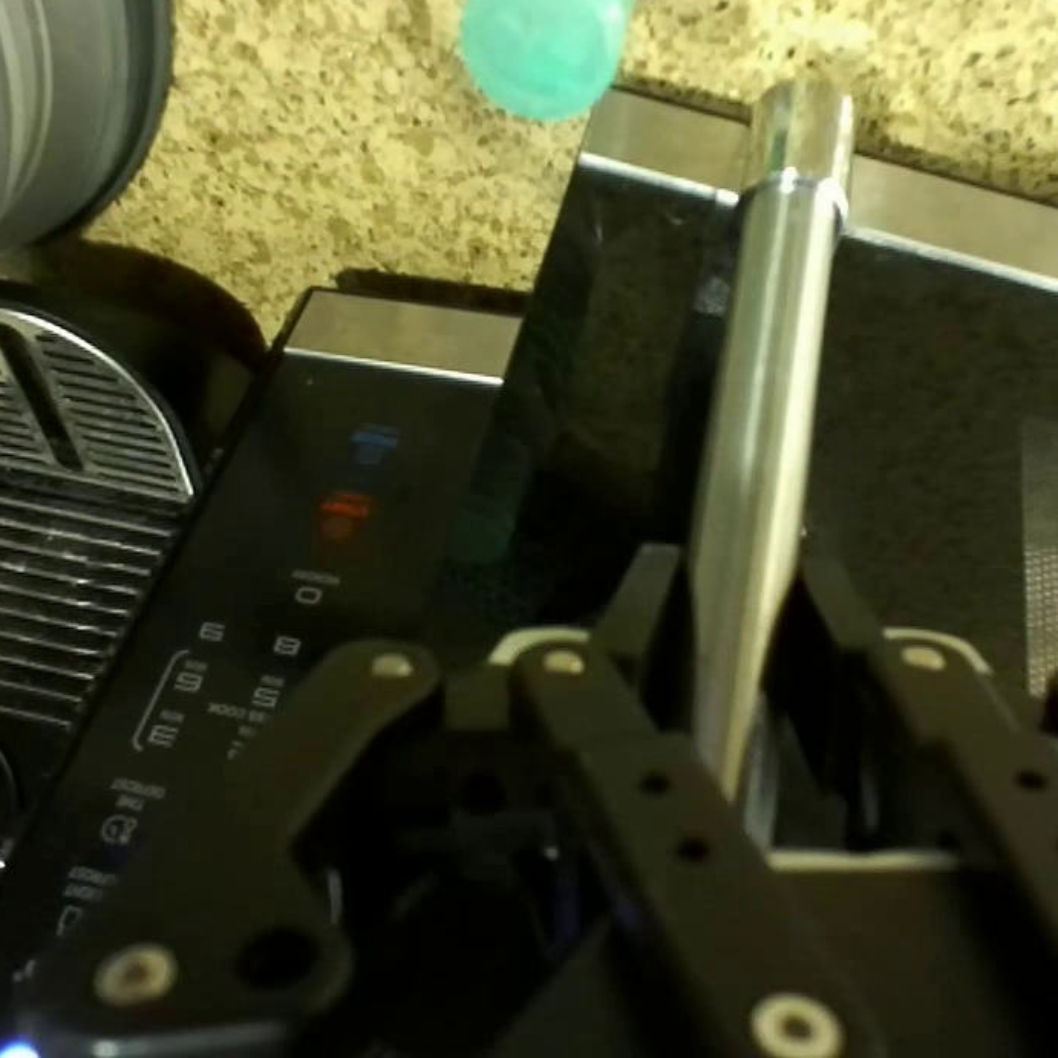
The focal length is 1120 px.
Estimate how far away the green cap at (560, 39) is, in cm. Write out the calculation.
True size: about 2.3 cm
Endpoints: (460, 39), (625, 39)
Size in pixels = 625 - 460 = 165 px
Depth = focal length * true size / size in pixels = 1120 * 2.3 / 165 = 15.6 cm
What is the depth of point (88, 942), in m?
0.085
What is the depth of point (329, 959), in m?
0.085
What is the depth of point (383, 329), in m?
0.319
